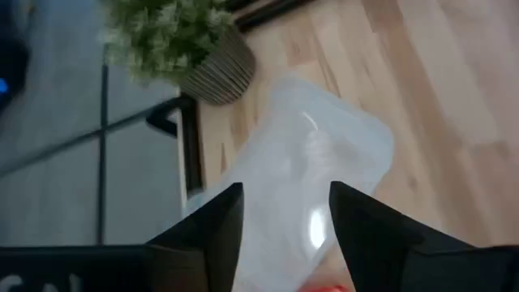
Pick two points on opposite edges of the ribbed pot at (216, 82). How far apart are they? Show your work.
Real span ≈ 11.2 cm
Edge pixels: (201, 99), (248, 48)
Apparent span = √((248 - 201)² + (99 - 48)²) = 69 px
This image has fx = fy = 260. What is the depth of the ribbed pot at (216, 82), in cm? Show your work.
Depth = focal length × real span / apparent span = 260 × 11.2 / 69 = 42.2 cm
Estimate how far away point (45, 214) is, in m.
2.027
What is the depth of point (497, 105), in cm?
29.8
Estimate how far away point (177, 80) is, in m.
0.342
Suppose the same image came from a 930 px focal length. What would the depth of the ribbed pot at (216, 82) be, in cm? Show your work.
Depth = focal length × real span / apparent span = 930 × 11.2 / 69 = 151.0 cm
